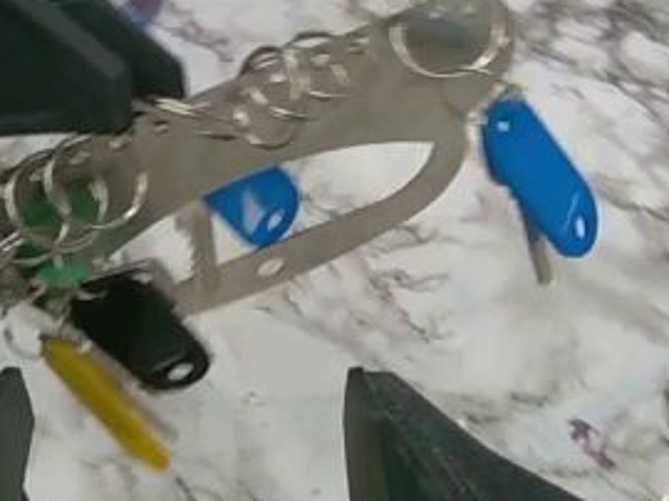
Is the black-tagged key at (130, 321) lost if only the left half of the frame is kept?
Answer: no
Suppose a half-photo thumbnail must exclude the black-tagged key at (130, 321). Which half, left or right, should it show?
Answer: right
